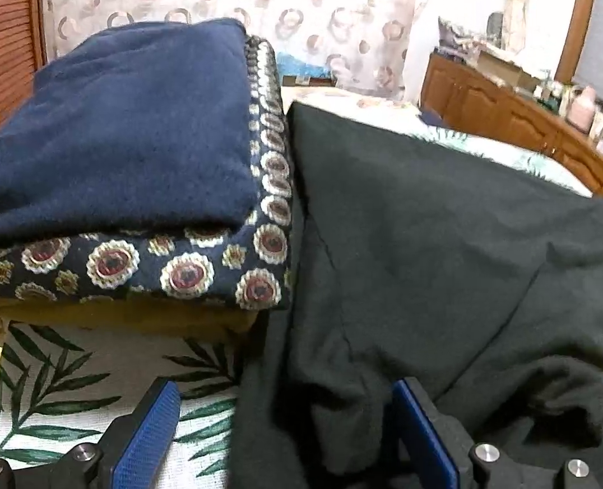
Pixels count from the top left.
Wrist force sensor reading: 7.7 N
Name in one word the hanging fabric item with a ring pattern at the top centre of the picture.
Curtain
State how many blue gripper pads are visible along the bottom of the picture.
There are two blue gripper pads visible.
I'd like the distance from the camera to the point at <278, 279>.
109 mm
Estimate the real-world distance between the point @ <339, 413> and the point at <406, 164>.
174 mm
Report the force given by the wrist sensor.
The wrist force sensor reads 7.7 N.
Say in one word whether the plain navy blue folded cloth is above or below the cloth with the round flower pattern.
Above
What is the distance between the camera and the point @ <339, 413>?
96 mm
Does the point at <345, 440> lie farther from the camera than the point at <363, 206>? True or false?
false
